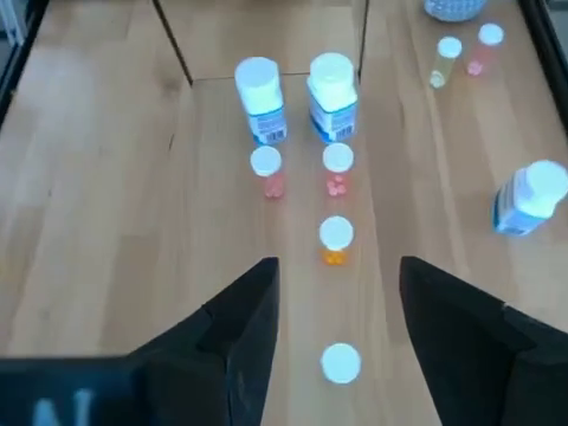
[request] Compute the depth of the cream bottle at pixel <341, 363> in camera coordinates.
[reply] 26.7cm.
[request] For this image, determine the depth of the orange bottle at pixel <335, 240>.
[reply] 30.3cm.
[request] Find which of the spot at pixel <182, 44> and the spot at pixel <327, 379> lies farther from the camera.
[reply] The spot at pixel <182, 44>.
[request] Please compare the spot at pixel <8, 27> and the spot at pixel <546, 348> and say which is nearer to the camera.
[reply] The spot at pixel <546, 348>.
[request] Looking at this photo, what's the depth of the spot at pixel <463, 284>?
[reply] 8.5cm.
[request] Kindly provide the distance between the cream bottle at pixel <341, 363> and the orange bottle at pixel <335, 240>.
[reply] 9.1cm.
